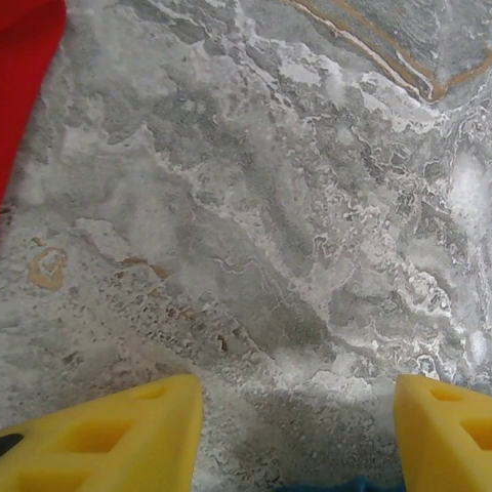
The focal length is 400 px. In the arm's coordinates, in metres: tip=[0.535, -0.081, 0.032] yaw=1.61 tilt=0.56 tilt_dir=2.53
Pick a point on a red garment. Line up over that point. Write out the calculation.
Red garment: pixel (10, 38)
Spot straight below the gripper: (284, 384)
Gap right in the picture ≈ -0.056 m
Gap up in the picture ≈ 0.072 m
Picture right, in the arm's axes = (cos(yaw), sin(yaw)) = (cos(1.61), sin(1.61)) = (-0.039, 0.999)
Picture up, in the arm's axes = (-sin(yaw), cos(yaw)) = (-0.999, -0.039)
Move = gap right × picture right + gap up × picture up = -0.056 × (-0.039, 0.999) + 0.072 × (-0.999, -0.039) = (-0.070, -0.059) m
Goal = tip + move = (0.535, -0.081) + (-0.070, -0.059) = (0.465, -0.140) m
Length of the move = √((-0.070)² + (-0.059)²) = 0.092 m
Already lined up (within 0.02 m)? 0.092 ≥ 0.02, so no
